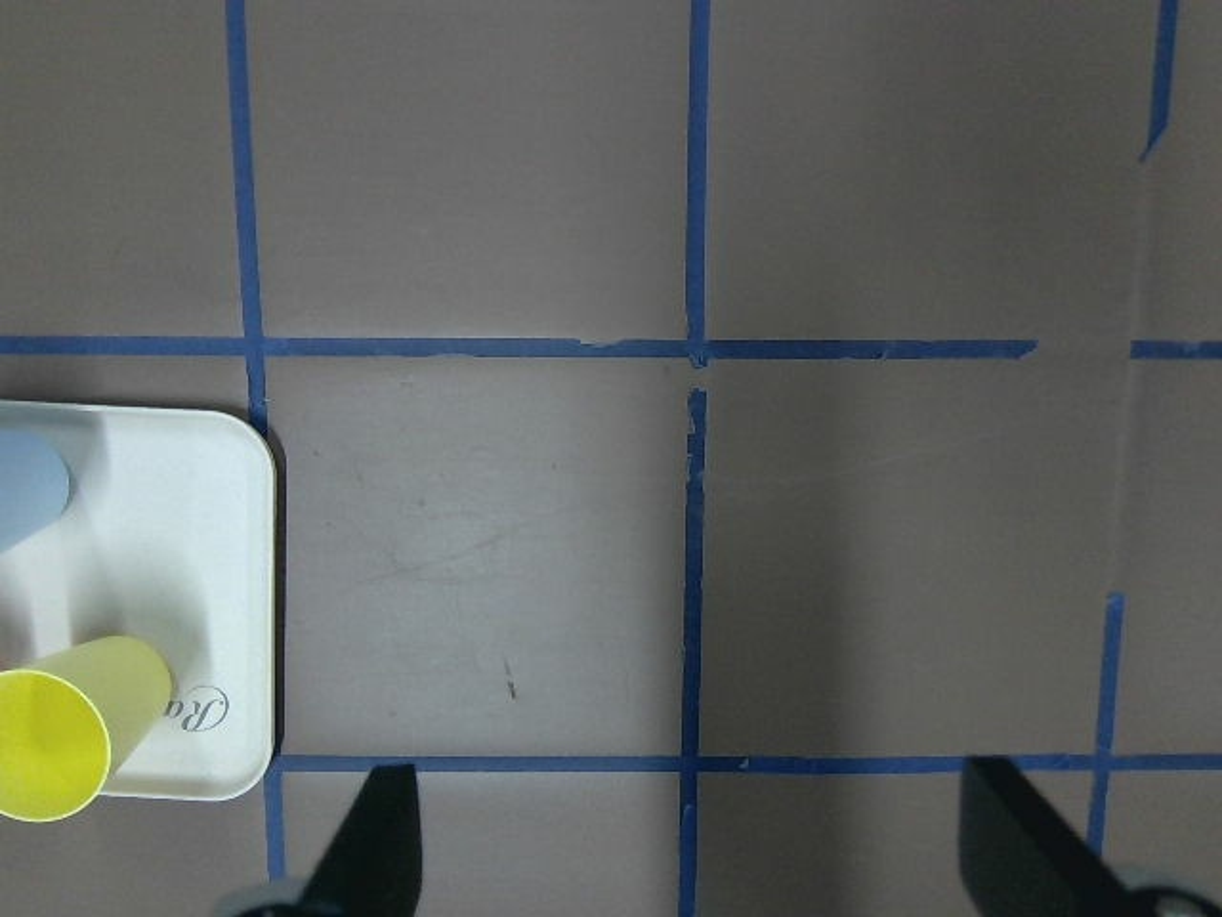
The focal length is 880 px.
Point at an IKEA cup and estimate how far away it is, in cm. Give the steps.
Location: (62, 765)
Edge pixels: (85, 644), (85, 805)
Size in the image = 805 - 644 = 161 px
Physical size ≈ 8.2 cm
Distance = focal length * physical size / size in the image = 880 * 8.2 / 161 = 44.8 cm
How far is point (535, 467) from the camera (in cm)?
48.6
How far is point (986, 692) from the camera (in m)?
0.51
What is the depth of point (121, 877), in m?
0.52
